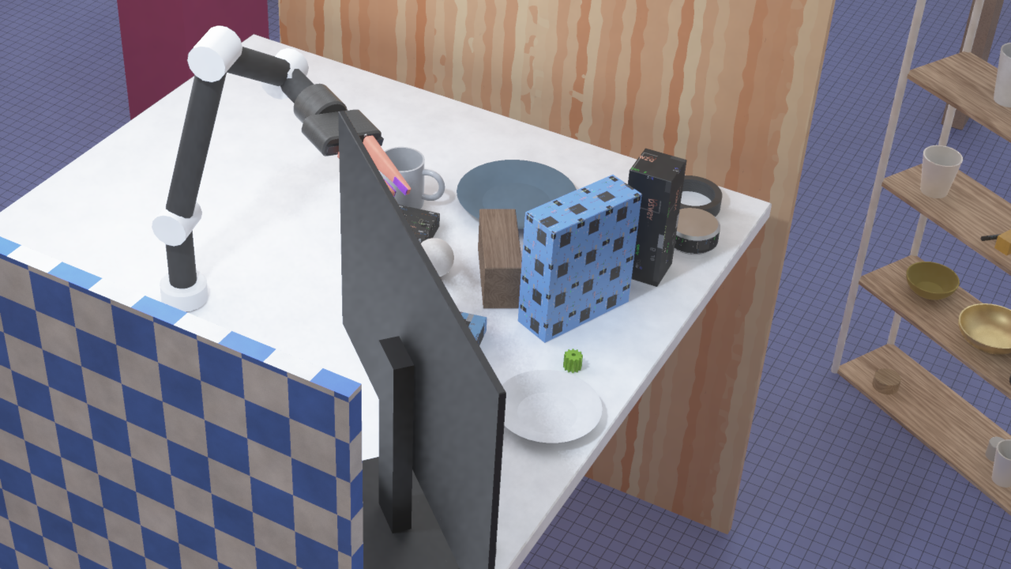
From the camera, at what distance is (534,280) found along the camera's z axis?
2.239 m

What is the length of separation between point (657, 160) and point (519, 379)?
0.399 meters

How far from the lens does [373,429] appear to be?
2118mm

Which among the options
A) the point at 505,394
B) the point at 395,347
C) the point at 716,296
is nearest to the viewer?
the point at 505,394

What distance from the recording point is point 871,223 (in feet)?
10.979

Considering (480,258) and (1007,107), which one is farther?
(1007,107)

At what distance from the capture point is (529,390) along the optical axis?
2.184 meters

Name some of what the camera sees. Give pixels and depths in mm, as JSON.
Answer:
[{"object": "plate", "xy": [550, 406], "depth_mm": 2165}, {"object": "monitor", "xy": [417, 387], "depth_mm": 1811}]

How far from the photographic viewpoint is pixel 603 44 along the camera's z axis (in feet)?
8.866

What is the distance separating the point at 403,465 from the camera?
1.892m

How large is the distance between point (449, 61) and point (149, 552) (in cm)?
146.8

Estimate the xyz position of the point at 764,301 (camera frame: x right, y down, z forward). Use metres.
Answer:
(0.467, 0.031, 2.830)

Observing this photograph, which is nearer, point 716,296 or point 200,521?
point 200,521

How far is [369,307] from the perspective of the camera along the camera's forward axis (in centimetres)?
195.9

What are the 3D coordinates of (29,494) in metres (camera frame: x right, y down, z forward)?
(-0.504, 0.222, 1.665)

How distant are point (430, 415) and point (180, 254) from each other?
24.62 inches

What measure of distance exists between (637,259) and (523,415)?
0.363 metres

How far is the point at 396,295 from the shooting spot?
5.981ft
